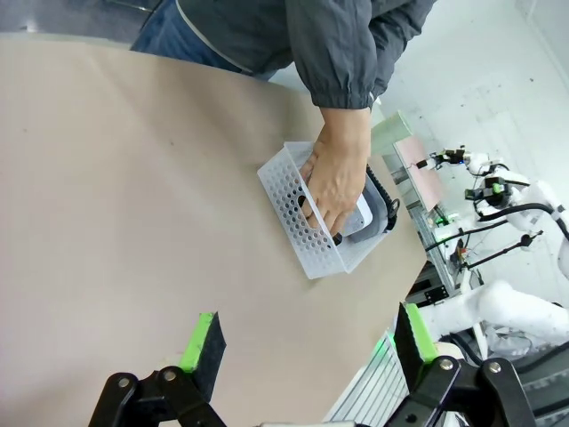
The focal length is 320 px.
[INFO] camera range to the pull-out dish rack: No pull-out dish rack visible.
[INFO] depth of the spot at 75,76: 312 millimeters.
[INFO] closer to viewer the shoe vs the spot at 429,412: Not in this picture.
